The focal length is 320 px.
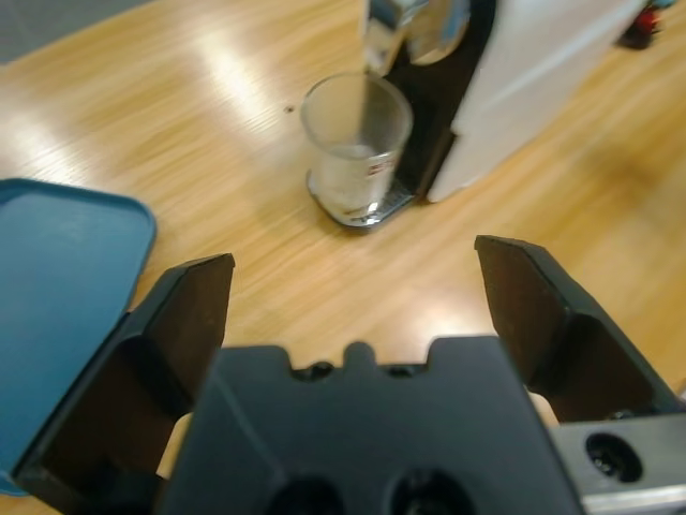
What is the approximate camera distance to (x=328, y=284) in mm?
284

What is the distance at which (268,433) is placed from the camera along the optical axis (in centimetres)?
4.4

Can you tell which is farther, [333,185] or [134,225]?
[134,225]

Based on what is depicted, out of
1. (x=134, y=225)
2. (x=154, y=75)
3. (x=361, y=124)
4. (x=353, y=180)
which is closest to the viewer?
(x=353, y=180)

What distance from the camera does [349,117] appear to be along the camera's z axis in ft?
0.833

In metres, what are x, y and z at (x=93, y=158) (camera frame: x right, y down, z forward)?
(-0.249, -0.116, 0.306)

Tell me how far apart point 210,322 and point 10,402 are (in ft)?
0.862

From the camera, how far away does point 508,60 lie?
0.575 ft

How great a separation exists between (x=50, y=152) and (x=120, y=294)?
0.173 m

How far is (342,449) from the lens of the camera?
4.2cm

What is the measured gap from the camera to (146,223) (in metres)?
0.286

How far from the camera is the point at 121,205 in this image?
0.942 feet

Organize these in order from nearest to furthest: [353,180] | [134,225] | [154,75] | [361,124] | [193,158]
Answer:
[353,180]
[361,124]
[134,225]
[193,158]
[154,75]

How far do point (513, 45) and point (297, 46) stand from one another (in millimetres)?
299

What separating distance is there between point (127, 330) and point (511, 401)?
7.9 centimetres

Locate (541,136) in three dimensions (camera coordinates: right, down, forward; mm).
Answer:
(219, -161, 362)

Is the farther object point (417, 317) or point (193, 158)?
point (193, 158)

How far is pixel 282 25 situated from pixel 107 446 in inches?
18.56

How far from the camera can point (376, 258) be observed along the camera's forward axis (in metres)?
0.296

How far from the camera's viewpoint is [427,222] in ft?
1.027

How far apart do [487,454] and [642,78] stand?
1.981ft

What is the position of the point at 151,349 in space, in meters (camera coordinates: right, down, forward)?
(-0.046, 0.017, 0.074)
